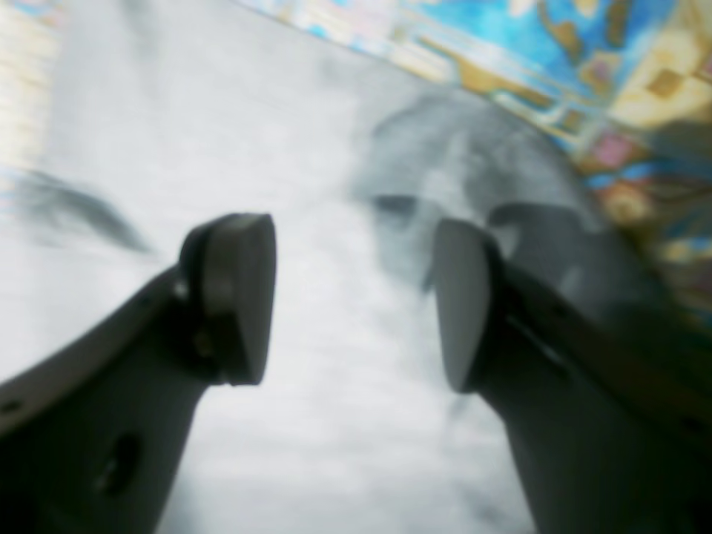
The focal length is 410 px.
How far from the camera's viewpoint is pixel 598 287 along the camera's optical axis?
0.454ft

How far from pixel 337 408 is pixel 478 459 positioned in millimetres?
68

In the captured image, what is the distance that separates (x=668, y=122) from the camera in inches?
5.47

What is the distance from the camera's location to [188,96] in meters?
0.203

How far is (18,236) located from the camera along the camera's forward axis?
0.870ft

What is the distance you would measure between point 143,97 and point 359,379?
0.184 metres

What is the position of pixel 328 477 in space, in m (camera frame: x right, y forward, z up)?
(-0.014, 0.206, -0.107)

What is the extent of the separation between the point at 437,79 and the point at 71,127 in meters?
0.211

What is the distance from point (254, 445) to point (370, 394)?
78 mm

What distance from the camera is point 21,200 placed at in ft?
0.849

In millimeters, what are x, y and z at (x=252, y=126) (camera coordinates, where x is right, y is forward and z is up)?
(-50, 195, 68)

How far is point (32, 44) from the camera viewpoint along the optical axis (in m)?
0.235

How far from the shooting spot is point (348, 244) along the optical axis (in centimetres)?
18.7

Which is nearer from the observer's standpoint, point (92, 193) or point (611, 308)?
point (611, 308)

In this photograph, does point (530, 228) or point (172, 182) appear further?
point (172, 182)

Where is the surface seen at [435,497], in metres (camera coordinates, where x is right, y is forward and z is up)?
(0.037, 0.189, -0.107)

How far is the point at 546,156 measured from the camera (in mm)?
147

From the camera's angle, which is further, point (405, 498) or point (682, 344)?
point (405, 498)

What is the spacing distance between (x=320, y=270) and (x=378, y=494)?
0.372 feet

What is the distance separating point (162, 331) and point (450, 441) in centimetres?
14.8

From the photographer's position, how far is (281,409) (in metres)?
0.210
